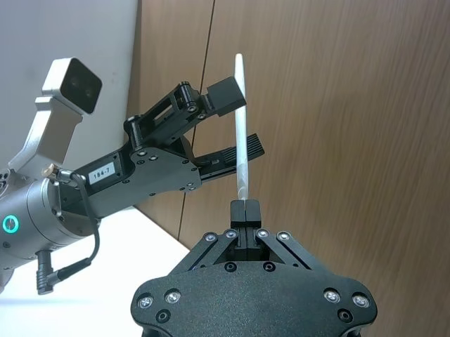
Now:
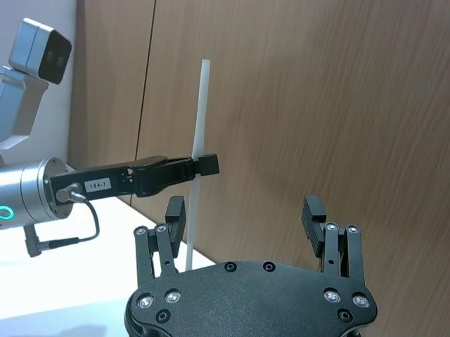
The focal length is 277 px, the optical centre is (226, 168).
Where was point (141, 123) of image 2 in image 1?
hidden
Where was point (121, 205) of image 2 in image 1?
[168, 239]
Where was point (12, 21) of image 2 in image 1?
hidden
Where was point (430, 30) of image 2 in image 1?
out of view
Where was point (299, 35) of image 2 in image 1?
[366, 71]
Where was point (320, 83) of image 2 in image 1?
[392, 122]
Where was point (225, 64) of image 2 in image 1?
[280, 102]
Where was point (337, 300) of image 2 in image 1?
on the gripper
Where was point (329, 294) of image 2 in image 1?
on the gripper
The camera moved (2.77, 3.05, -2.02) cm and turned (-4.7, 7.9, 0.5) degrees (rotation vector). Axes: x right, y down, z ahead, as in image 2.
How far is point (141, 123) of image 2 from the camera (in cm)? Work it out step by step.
Same point in image 1: hidden, so can't triangulate
Estimated depth ~ 63.1 cm
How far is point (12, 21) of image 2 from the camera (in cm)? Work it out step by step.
Same point in image 1: hidden, so can't triangulate
Estimated depth ~ 65.7 cm
